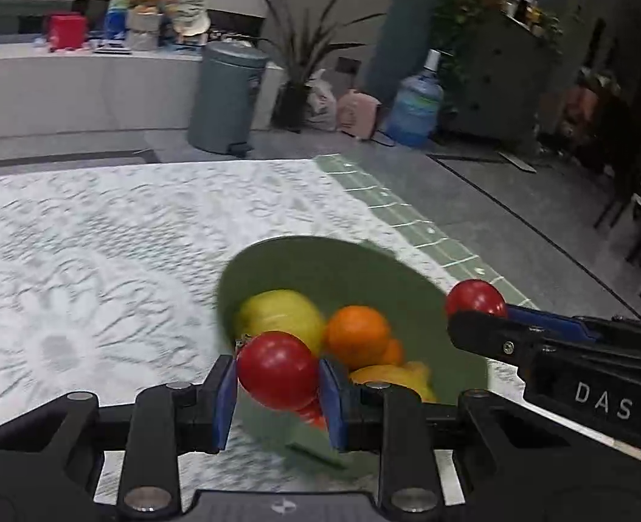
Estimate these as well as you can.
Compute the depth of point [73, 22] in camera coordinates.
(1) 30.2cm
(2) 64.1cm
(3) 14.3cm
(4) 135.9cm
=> 4
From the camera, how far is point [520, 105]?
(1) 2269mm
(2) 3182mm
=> 2
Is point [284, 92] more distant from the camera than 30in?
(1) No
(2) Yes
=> 2
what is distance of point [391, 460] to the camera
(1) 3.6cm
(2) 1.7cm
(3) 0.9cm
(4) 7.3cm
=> 4
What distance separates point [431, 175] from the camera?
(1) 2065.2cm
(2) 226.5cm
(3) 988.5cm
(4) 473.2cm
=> 2
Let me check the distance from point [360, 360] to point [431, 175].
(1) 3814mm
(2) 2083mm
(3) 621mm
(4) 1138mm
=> 2
